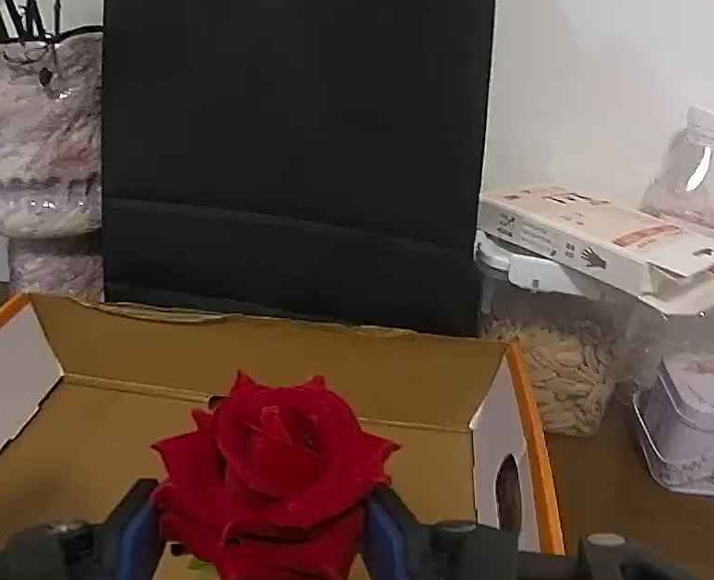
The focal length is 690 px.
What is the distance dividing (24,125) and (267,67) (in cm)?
17.8

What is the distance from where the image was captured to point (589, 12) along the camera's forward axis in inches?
17.18

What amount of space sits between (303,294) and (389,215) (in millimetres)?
79

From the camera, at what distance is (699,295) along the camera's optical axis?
35.5 cm

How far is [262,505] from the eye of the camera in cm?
12.4

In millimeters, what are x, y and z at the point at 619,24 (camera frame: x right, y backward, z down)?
(189, -434, -187)

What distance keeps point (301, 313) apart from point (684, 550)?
285 mm

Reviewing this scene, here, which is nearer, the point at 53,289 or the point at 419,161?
the point at 419,161

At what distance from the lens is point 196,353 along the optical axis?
1.437 feet

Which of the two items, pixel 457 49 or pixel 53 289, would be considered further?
pixel 53 289

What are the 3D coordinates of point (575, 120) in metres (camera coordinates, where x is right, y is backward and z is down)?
(0.159, -0.469, -0.122)

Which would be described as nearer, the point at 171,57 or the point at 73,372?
the point at 171,57

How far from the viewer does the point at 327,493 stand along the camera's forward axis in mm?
125

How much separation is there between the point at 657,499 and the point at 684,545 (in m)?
0.04

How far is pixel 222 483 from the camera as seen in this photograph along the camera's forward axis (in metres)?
0.13

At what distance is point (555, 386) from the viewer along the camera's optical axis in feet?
1.42

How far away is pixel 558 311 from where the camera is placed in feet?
1.40

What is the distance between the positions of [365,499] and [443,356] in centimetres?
29.9

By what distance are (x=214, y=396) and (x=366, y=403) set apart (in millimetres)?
101

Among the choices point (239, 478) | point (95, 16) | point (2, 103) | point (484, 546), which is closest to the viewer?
point (484, 546)

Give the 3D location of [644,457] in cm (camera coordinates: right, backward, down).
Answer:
(19.8, -42.9, 10.9)

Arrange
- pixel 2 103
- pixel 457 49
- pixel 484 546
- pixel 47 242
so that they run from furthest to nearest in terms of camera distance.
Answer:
pixel 47 242 → pixel 2 103 → pixel 457 49 → pixel 484 546

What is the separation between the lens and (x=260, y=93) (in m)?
0.40
